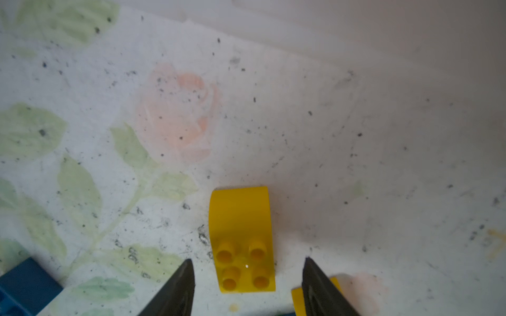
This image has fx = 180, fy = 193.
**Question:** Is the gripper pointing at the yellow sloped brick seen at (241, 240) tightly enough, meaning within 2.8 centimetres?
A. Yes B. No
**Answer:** A

